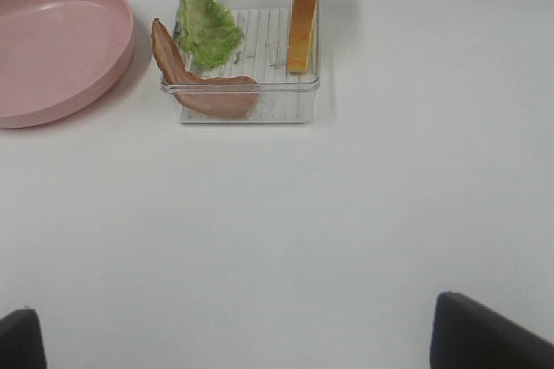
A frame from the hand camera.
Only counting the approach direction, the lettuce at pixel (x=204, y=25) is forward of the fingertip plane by 16 inches.
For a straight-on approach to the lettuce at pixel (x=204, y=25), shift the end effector 1 inch to the left and 2 inches up.
